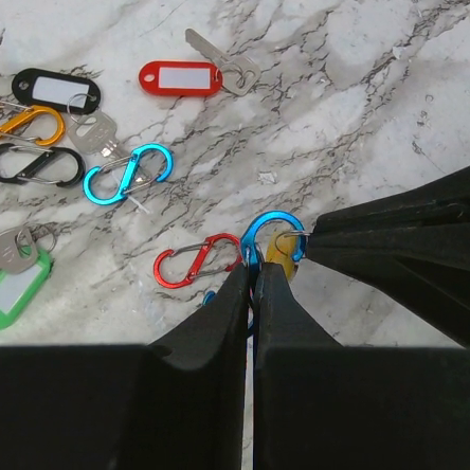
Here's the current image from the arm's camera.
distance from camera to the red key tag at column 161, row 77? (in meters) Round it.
Approx. 0.24 meters
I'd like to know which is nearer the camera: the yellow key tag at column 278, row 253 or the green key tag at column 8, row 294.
The yellow key tag
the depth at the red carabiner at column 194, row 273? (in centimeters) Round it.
Approx. 23 centimeters
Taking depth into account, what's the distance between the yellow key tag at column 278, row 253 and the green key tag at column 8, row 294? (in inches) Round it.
Approx. 6 inches
